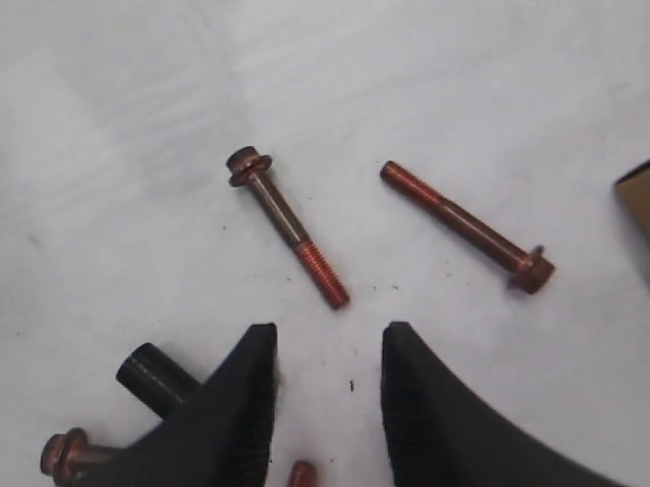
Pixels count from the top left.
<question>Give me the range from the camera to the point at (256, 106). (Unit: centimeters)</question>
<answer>Roughly 21.9 cm.</answer>
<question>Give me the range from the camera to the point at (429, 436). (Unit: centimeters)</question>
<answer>Roughly 7.6 cm.</answer>
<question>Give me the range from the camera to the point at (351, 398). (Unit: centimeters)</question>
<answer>Roughly 19.8 cm.</answer>
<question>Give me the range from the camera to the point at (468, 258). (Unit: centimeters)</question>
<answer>Roughly 20.2 cm.</answer>
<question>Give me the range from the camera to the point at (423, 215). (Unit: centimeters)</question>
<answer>Roughly 20.6 cm.</answer>
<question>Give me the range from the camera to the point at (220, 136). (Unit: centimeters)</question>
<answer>Roughly 21.8 cm.</answer>
